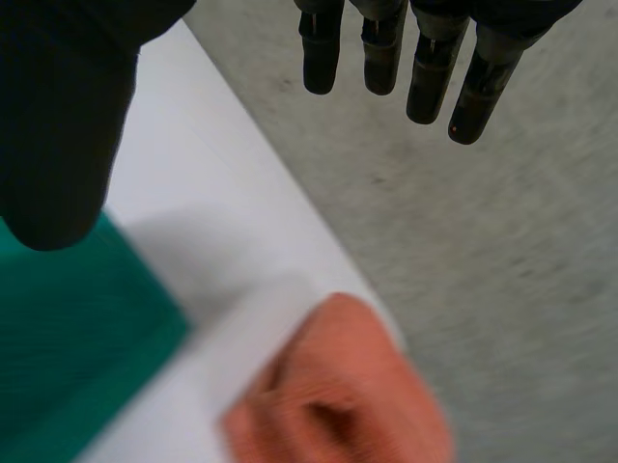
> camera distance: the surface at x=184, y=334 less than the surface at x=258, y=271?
yes
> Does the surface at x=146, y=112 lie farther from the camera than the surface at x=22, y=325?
yes
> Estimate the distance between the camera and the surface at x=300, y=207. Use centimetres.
55.3 cm
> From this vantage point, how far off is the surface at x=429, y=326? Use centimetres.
60.6 cm
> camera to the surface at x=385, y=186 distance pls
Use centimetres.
56.9 cm
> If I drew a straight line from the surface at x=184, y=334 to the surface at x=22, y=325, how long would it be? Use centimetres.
9.1 cm
